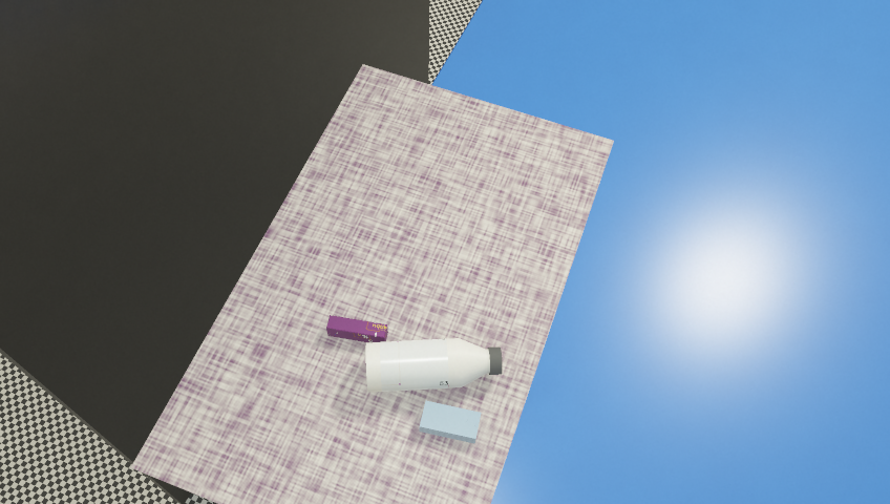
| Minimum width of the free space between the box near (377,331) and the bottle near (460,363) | 1 cm |
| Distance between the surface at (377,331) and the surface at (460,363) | 11 cm |
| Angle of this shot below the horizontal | 60 degrees |
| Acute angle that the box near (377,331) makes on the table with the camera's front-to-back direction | 83 degrees |
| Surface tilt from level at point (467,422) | 0 degrees |
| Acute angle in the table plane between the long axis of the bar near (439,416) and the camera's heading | 80 degrees |
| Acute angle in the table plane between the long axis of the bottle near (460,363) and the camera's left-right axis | 4 degrees |
